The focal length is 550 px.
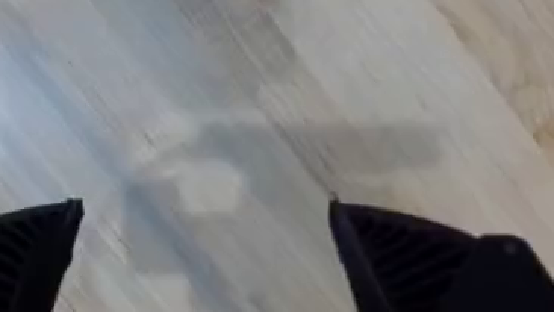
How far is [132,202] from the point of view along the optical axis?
0.39 m

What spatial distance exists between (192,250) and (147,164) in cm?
7.1

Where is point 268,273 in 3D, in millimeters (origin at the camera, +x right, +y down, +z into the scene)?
(-7, 85, 402)

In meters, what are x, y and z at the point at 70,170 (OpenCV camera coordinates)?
(-0.149, 0.010, 0.384)

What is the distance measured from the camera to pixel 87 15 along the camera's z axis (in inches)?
14.78

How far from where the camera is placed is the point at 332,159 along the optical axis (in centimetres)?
39.9

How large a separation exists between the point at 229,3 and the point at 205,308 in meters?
0.22

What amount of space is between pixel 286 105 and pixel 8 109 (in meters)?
0.20

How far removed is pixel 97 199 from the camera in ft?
1.27

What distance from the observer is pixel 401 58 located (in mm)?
397

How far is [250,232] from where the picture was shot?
39.9 centimetres

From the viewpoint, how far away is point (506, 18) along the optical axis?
401mm

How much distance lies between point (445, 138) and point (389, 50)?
0.07 meters

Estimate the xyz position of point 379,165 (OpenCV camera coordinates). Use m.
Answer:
(0.070, 0.007, 0.402)

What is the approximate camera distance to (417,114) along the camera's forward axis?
40.1 cm

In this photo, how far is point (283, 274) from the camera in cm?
40.3

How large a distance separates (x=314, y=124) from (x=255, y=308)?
13.9 centimetres

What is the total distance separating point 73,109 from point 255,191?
142mm
